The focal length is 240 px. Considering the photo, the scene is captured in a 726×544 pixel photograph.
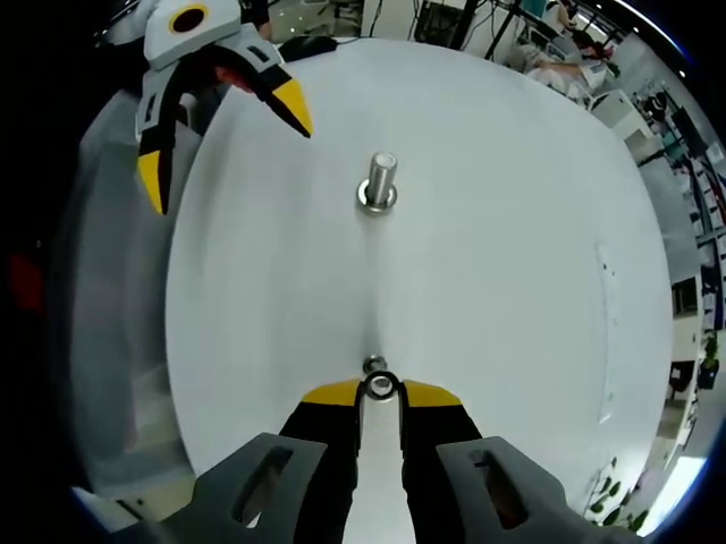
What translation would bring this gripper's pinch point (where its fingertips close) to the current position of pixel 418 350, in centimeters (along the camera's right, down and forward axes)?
(3.7, 0.3, 7.7)

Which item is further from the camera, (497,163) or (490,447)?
(497,163)

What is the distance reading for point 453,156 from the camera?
245mm

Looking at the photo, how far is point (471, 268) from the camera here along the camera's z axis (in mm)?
220

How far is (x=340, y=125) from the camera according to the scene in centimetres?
24.1

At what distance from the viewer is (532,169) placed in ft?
0.85

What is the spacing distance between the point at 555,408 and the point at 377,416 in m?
0.23

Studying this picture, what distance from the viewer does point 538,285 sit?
22.5 centimetres

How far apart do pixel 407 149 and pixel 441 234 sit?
0.11 metres

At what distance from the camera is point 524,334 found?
0.21m

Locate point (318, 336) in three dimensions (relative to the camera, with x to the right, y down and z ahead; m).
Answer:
(-0.045, 0.050, 0.198)

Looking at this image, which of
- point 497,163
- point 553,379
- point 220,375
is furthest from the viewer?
point 497,163

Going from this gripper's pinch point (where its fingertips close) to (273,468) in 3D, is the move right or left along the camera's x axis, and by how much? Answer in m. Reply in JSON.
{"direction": "left", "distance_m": 0.030}

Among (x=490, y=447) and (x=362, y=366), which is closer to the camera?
(x=490, y=447)

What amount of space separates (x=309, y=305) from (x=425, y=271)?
4.26 inches

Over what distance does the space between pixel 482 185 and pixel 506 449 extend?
26.4 centimetres

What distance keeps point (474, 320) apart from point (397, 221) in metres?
0.12

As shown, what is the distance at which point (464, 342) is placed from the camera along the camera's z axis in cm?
20.6

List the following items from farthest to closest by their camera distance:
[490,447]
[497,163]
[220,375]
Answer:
1. [497,163]
2. [220,375]
3. [490,447]

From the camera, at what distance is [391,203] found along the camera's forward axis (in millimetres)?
207

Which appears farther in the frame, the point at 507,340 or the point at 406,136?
the point at 406,136

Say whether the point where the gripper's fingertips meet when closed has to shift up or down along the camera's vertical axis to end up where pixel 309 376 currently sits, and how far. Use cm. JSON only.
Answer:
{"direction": "down", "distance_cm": 2.4}

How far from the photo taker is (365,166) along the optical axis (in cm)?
23.2

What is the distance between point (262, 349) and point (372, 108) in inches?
11.86

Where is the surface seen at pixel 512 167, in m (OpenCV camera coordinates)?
(0.185, -0.145, 0.253)

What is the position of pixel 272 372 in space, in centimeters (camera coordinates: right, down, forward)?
(-8.7, 8.4, 18.8)

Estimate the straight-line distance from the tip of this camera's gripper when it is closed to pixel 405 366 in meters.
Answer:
0.08
